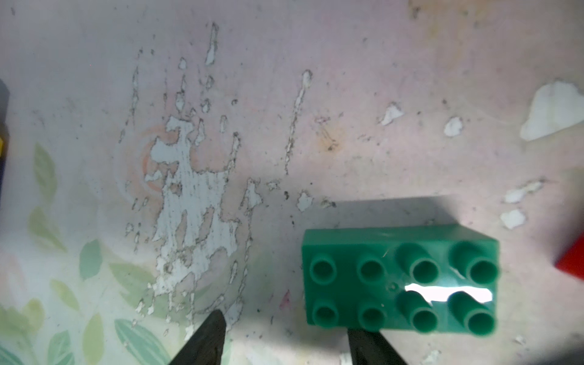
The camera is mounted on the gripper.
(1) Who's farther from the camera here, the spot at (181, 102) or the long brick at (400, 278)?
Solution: The spot at (181, 102)
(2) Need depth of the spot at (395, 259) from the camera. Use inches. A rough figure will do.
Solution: 3 in
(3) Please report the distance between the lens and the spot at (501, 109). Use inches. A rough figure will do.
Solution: 3 in
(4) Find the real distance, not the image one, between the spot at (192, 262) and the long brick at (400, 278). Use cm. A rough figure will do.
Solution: 10 cm
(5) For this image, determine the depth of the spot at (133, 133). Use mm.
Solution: 104 mm
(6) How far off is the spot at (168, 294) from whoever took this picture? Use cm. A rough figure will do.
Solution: 11 cm
